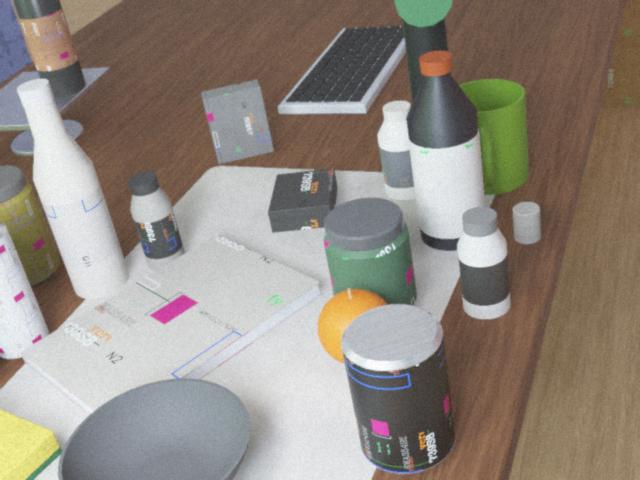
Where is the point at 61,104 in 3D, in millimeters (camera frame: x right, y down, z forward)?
(-360, -189, 1273)

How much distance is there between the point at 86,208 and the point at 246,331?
21.4cm

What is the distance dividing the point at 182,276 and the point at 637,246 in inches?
49.85

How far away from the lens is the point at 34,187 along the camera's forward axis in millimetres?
1227

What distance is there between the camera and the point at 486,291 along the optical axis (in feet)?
2.671

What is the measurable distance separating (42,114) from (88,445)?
328 millimetres

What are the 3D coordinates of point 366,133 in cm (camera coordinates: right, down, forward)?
(6.1, -14.0, 120.0)

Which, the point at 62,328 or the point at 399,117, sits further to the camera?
the point at 399,117

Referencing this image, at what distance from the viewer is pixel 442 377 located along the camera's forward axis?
0.658m

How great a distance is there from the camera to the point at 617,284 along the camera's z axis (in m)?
1.824

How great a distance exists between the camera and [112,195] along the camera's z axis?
3.834 ft

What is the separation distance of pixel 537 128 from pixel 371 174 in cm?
21.8

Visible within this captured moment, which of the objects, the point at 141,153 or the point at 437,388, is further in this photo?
the point at 141,153

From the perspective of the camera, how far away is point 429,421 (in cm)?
66.2

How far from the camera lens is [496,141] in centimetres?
97.9

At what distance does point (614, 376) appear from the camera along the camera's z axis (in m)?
1.605

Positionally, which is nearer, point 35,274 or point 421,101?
point 421,101
